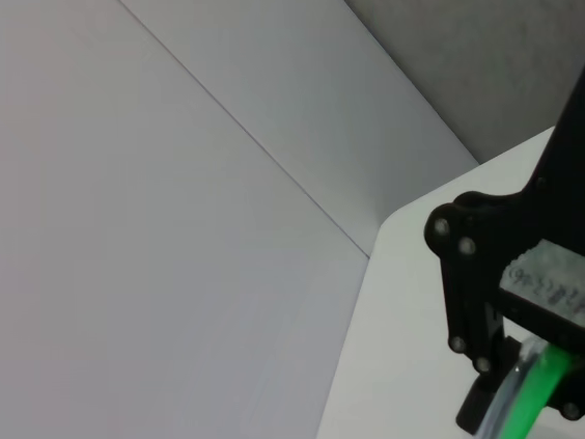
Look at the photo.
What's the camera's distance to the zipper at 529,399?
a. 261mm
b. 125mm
b
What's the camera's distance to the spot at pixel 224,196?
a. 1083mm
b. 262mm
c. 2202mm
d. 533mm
d
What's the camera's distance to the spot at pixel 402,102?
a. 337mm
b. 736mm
b
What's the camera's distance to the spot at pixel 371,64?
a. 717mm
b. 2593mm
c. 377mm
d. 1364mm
a
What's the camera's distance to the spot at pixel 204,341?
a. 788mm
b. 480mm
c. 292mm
b
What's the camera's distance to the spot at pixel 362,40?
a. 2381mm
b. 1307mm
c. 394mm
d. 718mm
d
